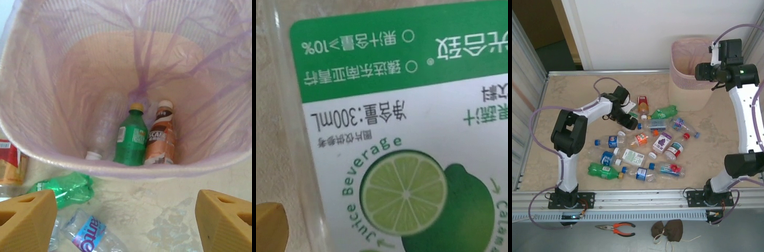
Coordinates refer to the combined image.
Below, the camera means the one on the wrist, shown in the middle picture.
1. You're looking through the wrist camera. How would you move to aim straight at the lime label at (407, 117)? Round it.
right 0 centimeters, then up 4 centimeters
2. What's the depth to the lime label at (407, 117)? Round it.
7 centimeters
